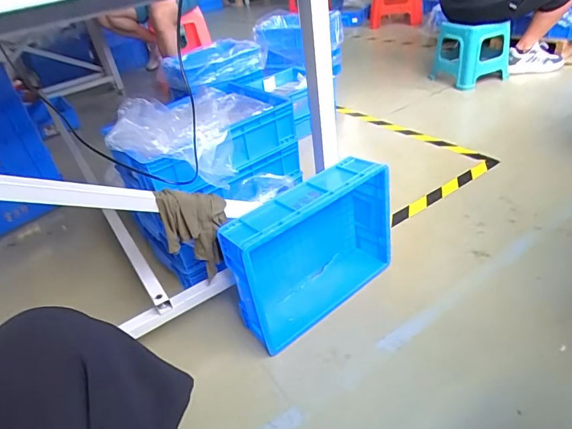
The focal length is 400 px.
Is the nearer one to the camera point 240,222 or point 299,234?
point 240,222

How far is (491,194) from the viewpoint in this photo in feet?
4.03

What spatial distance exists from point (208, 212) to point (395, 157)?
84.1cm

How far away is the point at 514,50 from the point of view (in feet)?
6.11

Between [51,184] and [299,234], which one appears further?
[299,234]

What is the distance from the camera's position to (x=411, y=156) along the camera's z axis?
4.694 ft

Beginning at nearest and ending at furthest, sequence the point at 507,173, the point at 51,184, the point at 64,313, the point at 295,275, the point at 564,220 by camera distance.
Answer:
1. the point at 64,313
2. the point at 51,184
3. the point at 295,275
4. the point at 564,220
5. the point at 507,173

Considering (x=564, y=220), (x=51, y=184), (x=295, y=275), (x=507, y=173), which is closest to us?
(x=51, y=184)

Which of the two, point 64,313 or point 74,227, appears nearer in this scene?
point 64,313

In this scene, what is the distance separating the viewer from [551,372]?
2.579 ft

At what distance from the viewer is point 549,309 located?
2.937 feet

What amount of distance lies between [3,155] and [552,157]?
1.89 m

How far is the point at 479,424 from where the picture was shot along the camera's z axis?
72.2cm

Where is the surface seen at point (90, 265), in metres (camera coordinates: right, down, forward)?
(-0.689, 0.178, 1.395)

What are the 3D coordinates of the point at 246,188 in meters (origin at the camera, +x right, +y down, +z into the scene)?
(-0.095, -0.064, 0.972)

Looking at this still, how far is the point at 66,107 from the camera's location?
2262mm

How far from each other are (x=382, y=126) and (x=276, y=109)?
2.766ft

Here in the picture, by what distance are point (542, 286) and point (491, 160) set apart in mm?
552

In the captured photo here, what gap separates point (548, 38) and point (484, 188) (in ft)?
3.58

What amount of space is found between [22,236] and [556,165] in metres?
1.91

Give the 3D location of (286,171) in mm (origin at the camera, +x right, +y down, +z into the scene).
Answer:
(-1, -111, 1047)

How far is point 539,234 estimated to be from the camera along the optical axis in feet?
3.61

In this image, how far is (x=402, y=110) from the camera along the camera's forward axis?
71.52 inches
